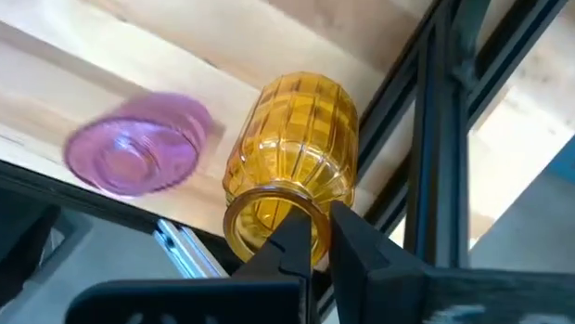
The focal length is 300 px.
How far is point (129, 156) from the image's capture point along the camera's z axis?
157 mm

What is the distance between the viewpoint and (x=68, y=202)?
9.35 inches

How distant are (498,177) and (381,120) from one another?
0.505 feet

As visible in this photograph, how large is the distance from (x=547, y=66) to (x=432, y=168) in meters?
0.18

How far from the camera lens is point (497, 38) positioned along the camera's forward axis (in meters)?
0.22

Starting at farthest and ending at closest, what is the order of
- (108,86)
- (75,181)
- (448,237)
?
1. (75,181)
2. (108,86)
3. (448,237)

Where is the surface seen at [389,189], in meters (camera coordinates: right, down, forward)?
(0.088, 0.024, 0.259)

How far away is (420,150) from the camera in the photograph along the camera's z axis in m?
0.16

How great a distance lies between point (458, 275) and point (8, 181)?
29.6 cm

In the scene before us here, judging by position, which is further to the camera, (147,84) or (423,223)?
(147,84)

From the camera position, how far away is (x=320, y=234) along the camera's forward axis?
0.09 meters

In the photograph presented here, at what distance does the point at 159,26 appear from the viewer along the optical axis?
0.639 feet

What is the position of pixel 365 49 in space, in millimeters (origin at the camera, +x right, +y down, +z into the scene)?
(57, -81, 217)

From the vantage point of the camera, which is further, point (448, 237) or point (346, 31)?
point (346, 31)

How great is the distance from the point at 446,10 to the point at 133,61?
207mm

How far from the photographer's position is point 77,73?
0.658ft

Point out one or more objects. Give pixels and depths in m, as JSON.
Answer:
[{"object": "pink vase", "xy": [138, 146], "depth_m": 0.158}, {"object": "yellow vase", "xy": [288, 182], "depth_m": 0.106}]

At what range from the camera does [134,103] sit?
0.21m
